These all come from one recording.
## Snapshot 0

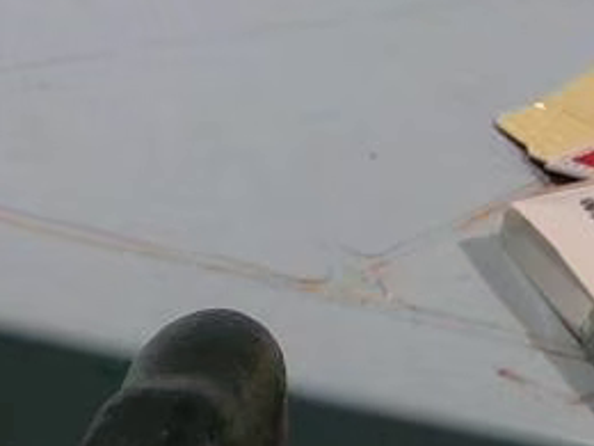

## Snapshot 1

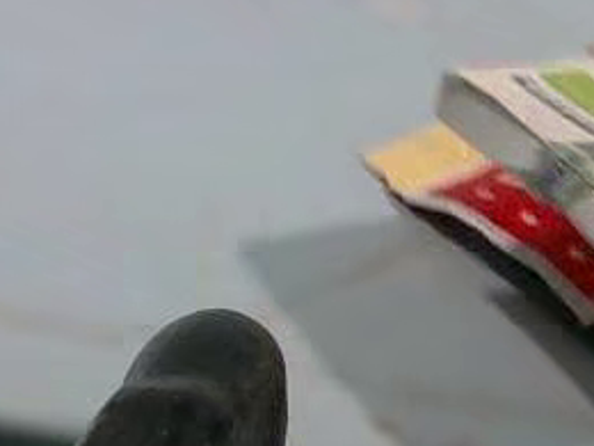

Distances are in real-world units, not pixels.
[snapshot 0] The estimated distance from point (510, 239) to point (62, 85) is 13.4 centimetres.
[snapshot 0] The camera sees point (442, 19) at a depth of 41.2 centimetres.
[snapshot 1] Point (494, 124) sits 26.5 centimetres from the camera.
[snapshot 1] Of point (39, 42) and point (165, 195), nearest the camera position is point (165, 195).
